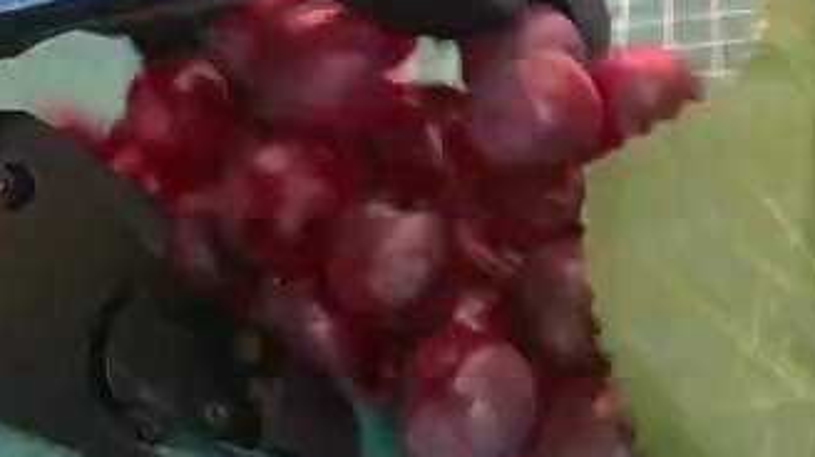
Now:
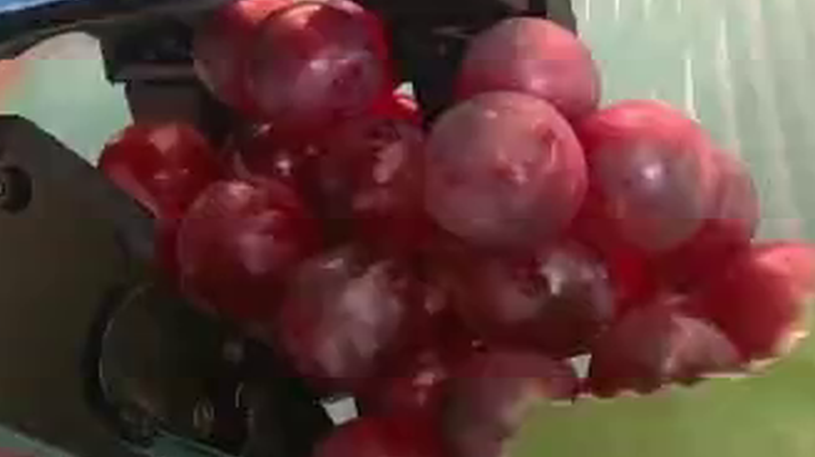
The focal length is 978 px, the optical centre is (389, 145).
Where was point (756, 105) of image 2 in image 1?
out of view
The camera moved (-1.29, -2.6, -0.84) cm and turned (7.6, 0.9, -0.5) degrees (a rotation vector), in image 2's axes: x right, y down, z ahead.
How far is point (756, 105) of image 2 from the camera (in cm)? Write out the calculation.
In image 1: out of view, so can't triangulate
Depth by eye ≈ 26.9 cm
